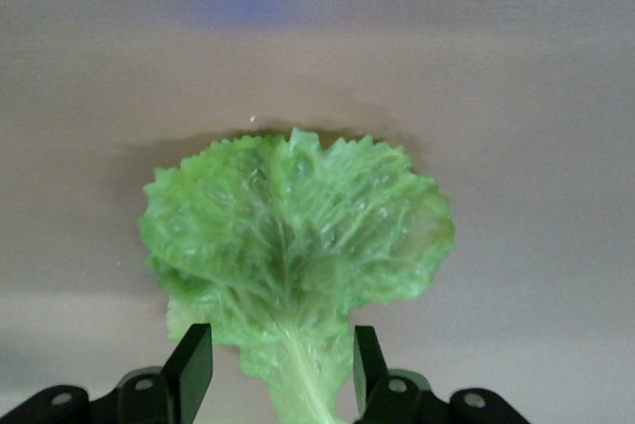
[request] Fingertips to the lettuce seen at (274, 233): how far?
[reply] 5.1cm
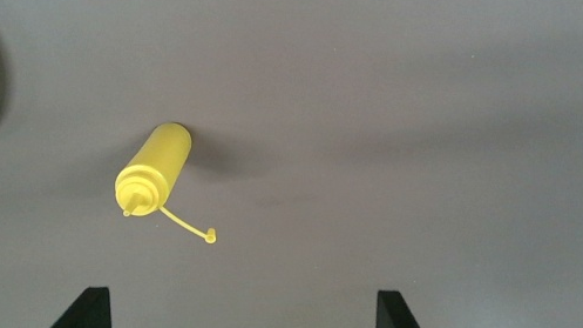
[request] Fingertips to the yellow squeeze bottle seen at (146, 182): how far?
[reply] 25.6cm
